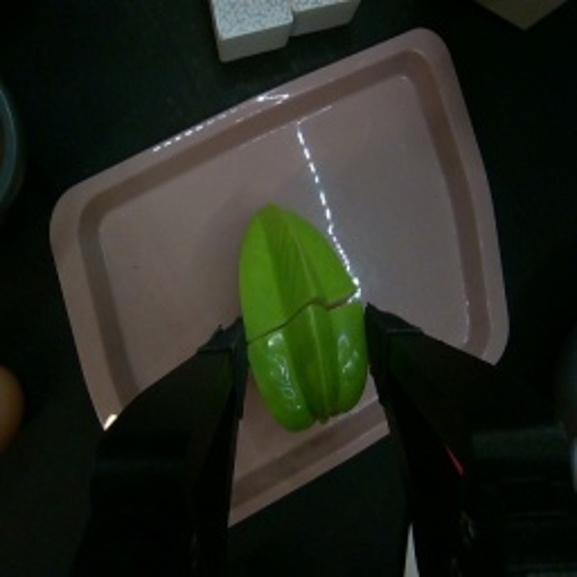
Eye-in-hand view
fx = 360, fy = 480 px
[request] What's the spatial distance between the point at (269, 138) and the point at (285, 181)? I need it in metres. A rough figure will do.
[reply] 0.02 metres
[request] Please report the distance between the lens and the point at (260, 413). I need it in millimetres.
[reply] 210 millimetres
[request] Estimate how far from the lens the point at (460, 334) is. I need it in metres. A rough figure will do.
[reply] 0.23 metres
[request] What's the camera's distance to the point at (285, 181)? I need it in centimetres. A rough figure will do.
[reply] 21 centimetres
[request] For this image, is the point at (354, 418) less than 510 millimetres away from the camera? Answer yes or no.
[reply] yes
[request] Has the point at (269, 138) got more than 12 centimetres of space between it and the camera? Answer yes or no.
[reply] yes
